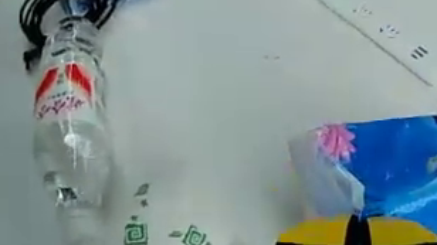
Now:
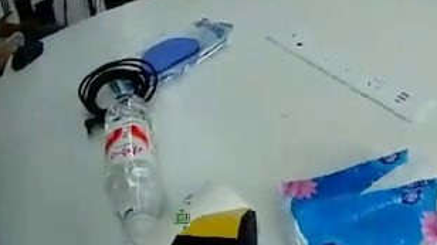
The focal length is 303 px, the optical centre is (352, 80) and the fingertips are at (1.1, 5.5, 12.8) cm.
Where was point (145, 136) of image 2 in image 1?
[88, 81]
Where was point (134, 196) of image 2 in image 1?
[70, 175]
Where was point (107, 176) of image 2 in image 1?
[35, 134]
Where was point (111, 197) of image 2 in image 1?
[39, 161]
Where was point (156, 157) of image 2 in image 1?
[102, 112]
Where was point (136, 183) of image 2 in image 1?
[74, 156]
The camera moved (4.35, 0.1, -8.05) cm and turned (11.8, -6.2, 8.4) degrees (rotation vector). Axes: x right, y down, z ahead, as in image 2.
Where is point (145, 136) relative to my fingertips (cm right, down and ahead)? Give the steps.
Same point in image 1: (88, 81)
Lens distortion: too large to triangulate
Depth ≈ 23.3 cm
Right of the camera ≈ -19.6 cm
Down from the camera ≈ 5.3 cm
Offset = (right, down, depth) - fingertips = (-19.6, 5.3, 23.3) - (1.1, 5.5, 12.8) = (-20.7, -0.2, 10.5) cm
Between the fingers? no
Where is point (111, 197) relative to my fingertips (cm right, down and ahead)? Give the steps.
Same point in image 1: (39, 161)
Lens distortion: too large to triangulate
Depth ≈ 18.4 cm
Right of the camera ≈ -20.9 cm
Down from the camera ≈ 10.1 cm
Offset = (right, down, depth) - fingertips = (-20.9, 10.1, 18.4) - (1.1, 5.5, 12.8) = (-22.0, 4.6, 5.6) cm
Between the fingers? no
